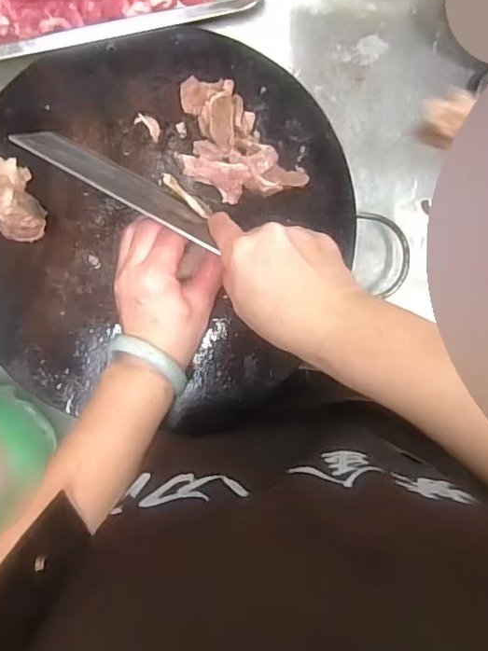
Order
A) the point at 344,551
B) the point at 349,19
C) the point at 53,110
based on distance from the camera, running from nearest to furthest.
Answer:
the point at 344,551
the point at 53,110
the point at 349,19

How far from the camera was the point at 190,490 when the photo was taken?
0.988 feet

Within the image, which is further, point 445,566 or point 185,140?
point 185,140

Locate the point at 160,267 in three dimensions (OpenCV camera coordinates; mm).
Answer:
(-59, -42, 392)

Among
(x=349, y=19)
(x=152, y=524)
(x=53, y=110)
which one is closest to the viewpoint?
(x=152, y=524)

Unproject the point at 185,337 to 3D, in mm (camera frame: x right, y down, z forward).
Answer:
(-43, 7, 411)

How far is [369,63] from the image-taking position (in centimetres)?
48.5

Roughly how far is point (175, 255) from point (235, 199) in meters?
0.094

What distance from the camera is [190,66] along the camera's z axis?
1.459ft

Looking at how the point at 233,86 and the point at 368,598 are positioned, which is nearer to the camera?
the point at 368,598

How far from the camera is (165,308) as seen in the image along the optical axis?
0.398 meters

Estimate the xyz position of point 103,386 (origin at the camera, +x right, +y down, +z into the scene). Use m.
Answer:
(-0.104, 0.043, 0.416)

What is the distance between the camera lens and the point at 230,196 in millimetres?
461

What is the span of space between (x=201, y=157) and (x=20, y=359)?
0.226 m

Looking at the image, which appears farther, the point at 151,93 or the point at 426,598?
the point at 151,93

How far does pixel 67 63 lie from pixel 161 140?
4.07 inches

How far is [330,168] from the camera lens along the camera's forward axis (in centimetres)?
45.8

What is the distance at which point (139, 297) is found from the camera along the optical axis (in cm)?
39.5

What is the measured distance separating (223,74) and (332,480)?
1.094ft

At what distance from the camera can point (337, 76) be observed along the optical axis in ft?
1.593

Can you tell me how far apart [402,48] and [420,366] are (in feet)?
1.037

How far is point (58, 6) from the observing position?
43.2 cm

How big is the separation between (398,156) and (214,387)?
25.5cm
